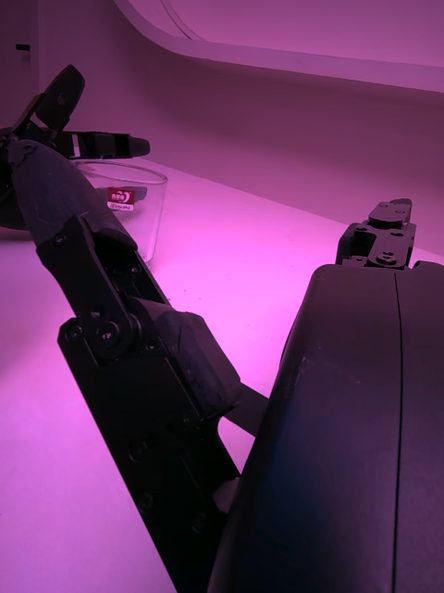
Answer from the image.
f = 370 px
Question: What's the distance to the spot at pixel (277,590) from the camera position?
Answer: Roughly 0.046 metres.

